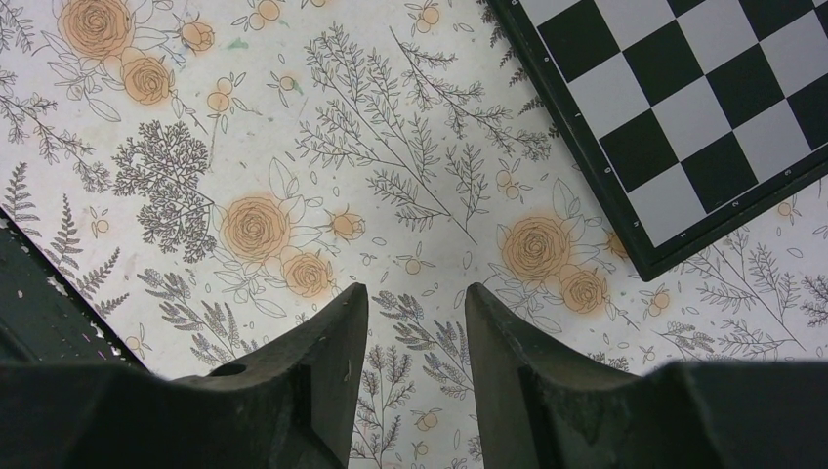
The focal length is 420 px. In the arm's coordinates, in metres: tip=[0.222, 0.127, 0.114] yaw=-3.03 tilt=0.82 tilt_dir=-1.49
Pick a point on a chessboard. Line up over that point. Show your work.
Chessboard: at (680, 82)
Where the gripper would land: (411, 259)
Gap right in the image ≈ 0.152 m
Gap up in the image ≈ 0.102 m
Image right, in the arm's axes = (cos(yaw), sin(yaw)) = (cos(-3.03), sin(-3.03)) = (-0.994, -0.111)
Image up, in the arm's axes = (-sin(yaw), cos(yaw)) = (0.111, -0.994)
Move = gap right × image right + gap up × image up = 0.152 × (-0.994, -0.111) + 0.102 × (0.111, -0.994) = (-0.140, -0.118) m
New position = tip + move = (0.222, 0.127) + (-0.140, -0.118) = (0.082, 0.009) m
Distance to move = √((-0.140)² + (-0.118)²) = 0.183 m
Lined up before moving (within 0.02 m)? 0.183 ≥ 0.02, so no
